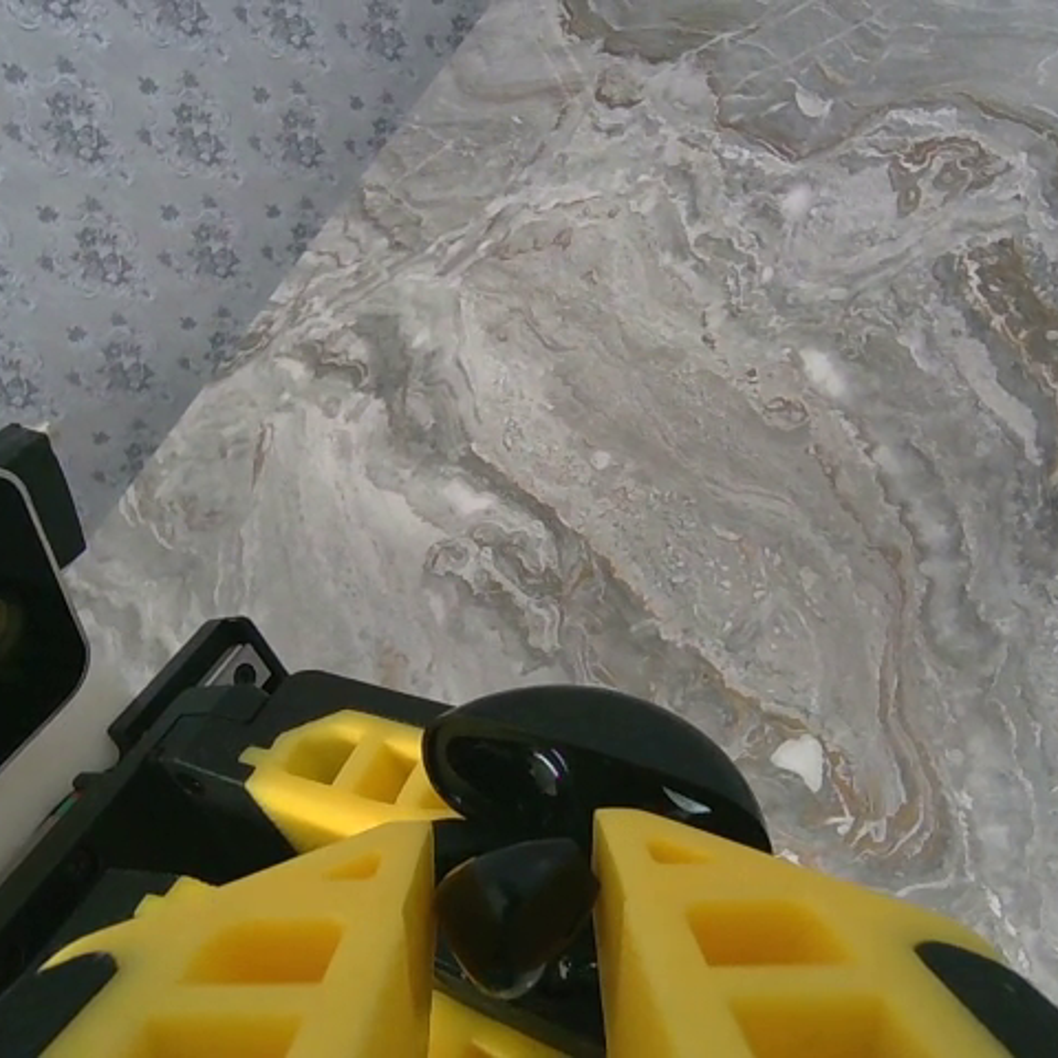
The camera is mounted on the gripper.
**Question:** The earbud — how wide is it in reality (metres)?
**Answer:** 0.016 m

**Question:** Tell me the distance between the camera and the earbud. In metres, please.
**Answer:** 0.080 m

